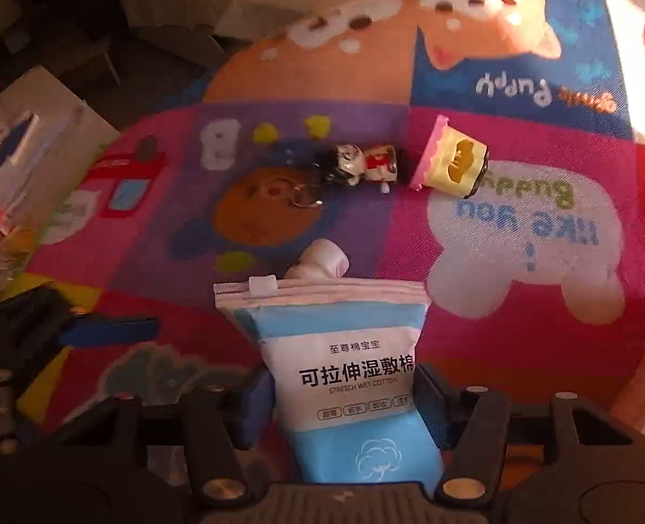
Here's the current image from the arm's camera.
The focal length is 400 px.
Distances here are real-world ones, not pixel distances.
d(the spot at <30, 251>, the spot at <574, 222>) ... 478 millimeters
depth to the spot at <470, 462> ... 62 millimeters
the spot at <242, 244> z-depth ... 279 millimeters
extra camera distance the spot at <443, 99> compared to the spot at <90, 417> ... 224 millimeters
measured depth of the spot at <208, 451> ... 67 millimeters
